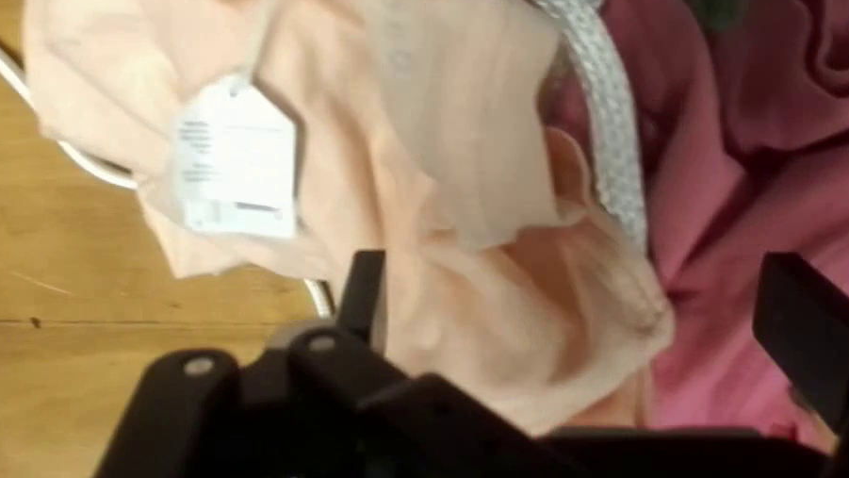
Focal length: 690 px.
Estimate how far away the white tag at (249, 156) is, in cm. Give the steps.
Physical size ≈ 3.7 cm
Endpoints: (174, 156), (295, 156)
Size in the image = 295 - 174 = 121 px
Distance = focal length × physical size / size in the image = 690 × 3.7 / 121 = 21.1 cm
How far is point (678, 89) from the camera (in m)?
0.212
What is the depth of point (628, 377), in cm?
20.5
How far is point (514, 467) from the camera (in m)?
0.080
